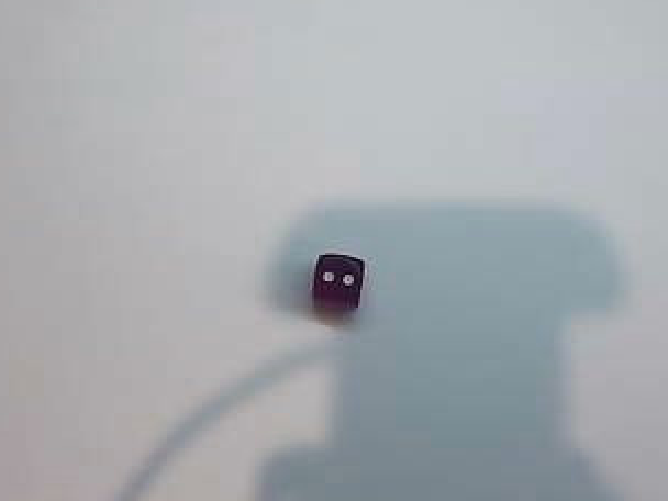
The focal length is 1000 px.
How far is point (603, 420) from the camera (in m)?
0.250
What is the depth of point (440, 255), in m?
0.261
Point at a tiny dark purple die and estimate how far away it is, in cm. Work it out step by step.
Pixel: (339, 275)
Endpoints: (332, 309), (341, 255)
Size in the image = sqrt((341 - 332)^2 + (309 - 255)^2) = 55 px
True size ≈ 1.4 cm
Distance = focal length * true size / size in the image = 1000 * 1.4 / 55 = 25.5 cm
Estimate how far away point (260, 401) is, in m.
0.249
